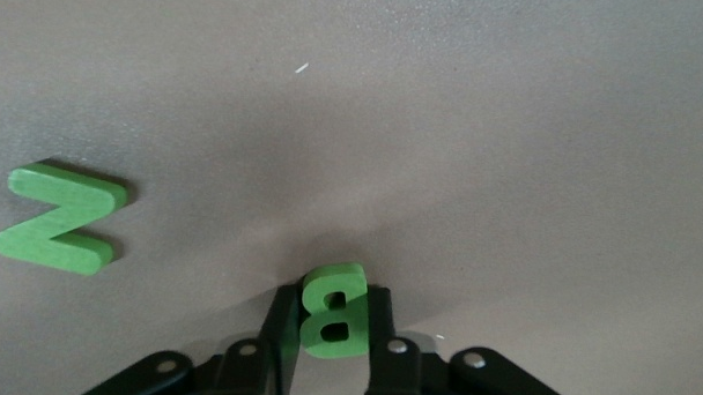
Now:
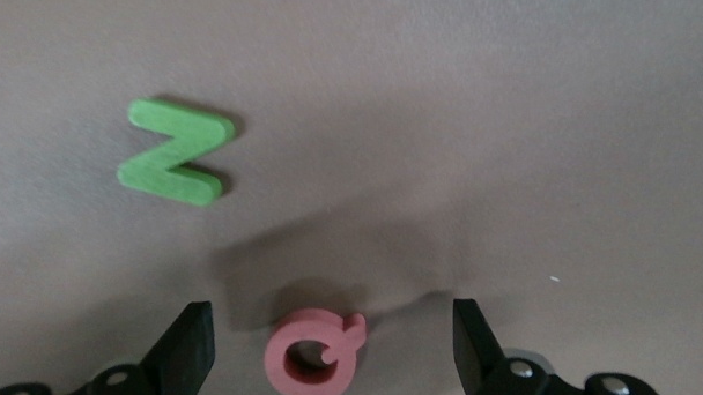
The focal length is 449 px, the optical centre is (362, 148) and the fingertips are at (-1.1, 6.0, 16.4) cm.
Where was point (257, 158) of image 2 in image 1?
[151, 224]
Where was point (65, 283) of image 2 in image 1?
out of view
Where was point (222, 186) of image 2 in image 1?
[113, 252]
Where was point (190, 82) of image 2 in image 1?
[79, 147]
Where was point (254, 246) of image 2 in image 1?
[147, 310]
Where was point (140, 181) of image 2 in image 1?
[20, 251]
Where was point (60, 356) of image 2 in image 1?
out of view
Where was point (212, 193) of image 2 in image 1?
[100, 261]
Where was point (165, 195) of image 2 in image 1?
[49, 265]
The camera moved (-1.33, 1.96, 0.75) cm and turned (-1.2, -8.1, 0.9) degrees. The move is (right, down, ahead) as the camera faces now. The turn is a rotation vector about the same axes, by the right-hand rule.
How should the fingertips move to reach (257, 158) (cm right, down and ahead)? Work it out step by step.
Same point in image 1: (151, 224)
Lens distortion: small
Without the rotation = (151, 224) rotated by (1.2, 8.1, -0.9) degrees = (226, 213)
Disparity in y = 213 - 158 = 55 px
Pixels from centre = 213 - 148 = 65 px
Depth = (focal length * move down - pixels from centre * move ahead) / disparity = (449 * 1.96 - 65 * 0.75) / 55 = (880.04 - 48.75) / 55 = 831.29 / 55 = 15.1 cm
Right of the camera = (x - centre x) * depth / focal length = (257 - 362) * 15.1 / 449 = -3.5 cm
Down from the camera = (y - centre y) * depth / focal length = (158 - 148) * 15.1 / 449 = 0.3 cm
Offset = (right, down, depth) - fingertips = (-3.5, 0.3, 15.1) - (-1.1, 6.0, 16.4) = (-2.4, -5.7, -1.3) cm
Between the fingers? no
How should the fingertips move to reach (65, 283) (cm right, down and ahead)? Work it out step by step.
Same point in image 1: out of view, so can't triangulate
Depth ≈ 16.0 cm
Right of the camera = (x - centre x) * depth / focal length = (65 - 362) * 16.0 / 449 = -10.6 cm
Down from the camera = (y - centre y) * depth / focal length = (283 - 148) * 16.0 / 449 = 4.8 cm
Offset = (right, down, depth) - fingertips = (-10.6, 4.8, 16.0) - (-1.1, 6.0, 16.4) = (-9.5, -1.2, -0.4) cm
Between the fingers? no
